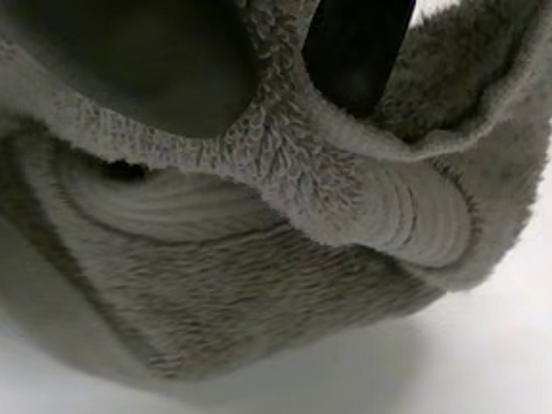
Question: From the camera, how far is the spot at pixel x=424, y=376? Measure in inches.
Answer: 11.7 in.

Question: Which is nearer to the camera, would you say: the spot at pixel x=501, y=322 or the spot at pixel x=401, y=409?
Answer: I'd say the spot at pixel x=401, y=409.

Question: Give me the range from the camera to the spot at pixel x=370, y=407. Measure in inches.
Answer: The spot at pixel x=370, y=407 sits about 10.9 in away.

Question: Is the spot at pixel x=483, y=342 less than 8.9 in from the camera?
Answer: no

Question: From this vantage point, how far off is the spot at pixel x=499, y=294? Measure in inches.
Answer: The depth is 13.8 in.

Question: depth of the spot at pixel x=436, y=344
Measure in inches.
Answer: The camera is 12.3 in from the spot at pixel x=436, y=344.

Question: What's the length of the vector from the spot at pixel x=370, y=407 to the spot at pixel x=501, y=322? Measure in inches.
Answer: 3.7 in

